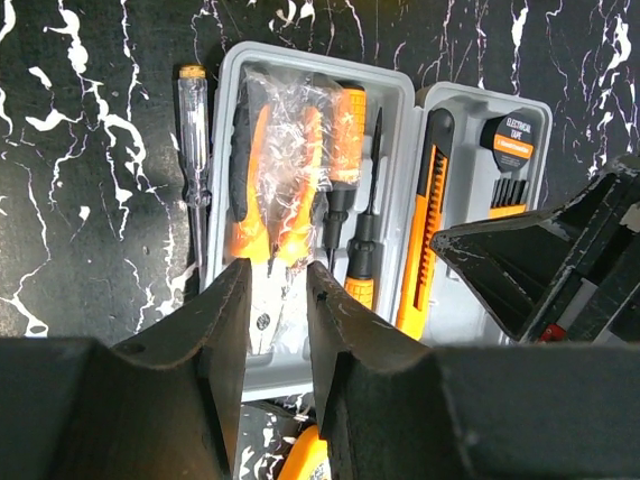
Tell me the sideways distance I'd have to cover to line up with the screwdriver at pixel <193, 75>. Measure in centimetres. Left: 4.4 centimeters
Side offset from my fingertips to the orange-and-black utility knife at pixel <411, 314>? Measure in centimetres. Right: 9.0 centimeters
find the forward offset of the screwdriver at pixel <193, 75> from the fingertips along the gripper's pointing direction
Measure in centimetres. Around 11.3 centimeters
